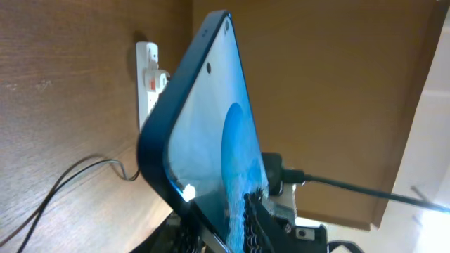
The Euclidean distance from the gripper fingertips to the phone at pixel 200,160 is 1 inch.
